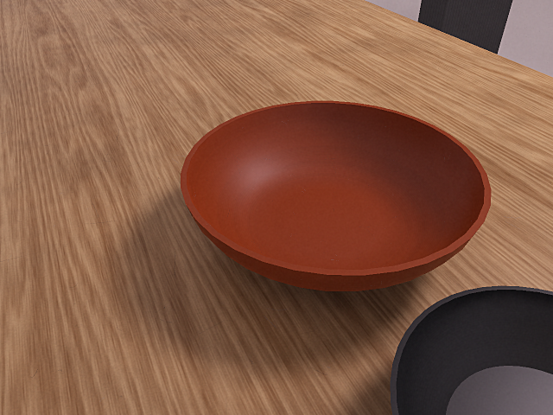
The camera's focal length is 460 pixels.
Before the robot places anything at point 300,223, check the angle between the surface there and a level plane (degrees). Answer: Roughly 0 deg.
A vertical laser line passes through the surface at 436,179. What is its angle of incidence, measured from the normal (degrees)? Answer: Roughly 49 deg.
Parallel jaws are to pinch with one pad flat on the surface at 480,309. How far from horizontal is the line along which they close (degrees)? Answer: Roughly 35 deg.
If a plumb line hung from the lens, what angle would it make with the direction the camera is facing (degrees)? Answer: Roughly 52 deg.
